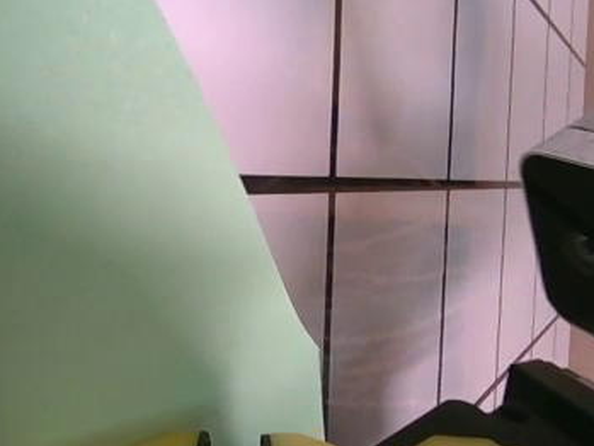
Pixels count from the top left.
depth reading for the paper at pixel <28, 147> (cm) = 7
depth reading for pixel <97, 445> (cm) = 8
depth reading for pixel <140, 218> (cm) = 8
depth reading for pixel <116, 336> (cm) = 8
